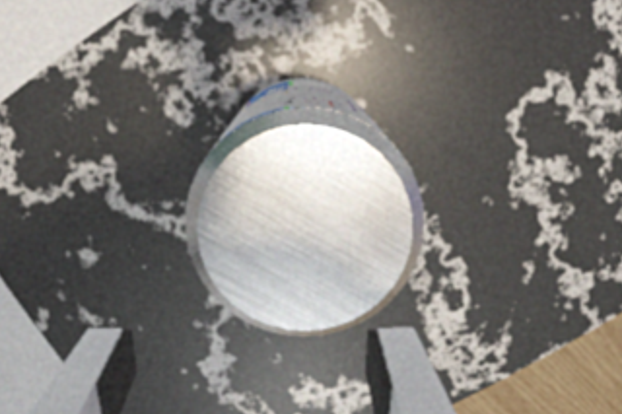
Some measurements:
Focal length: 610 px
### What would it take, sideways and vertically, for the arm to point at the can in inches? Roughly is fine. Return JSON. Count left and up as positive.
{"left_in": -1, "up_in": 1}

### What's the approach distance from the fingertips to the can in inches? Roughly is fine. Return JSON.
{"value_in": 1}

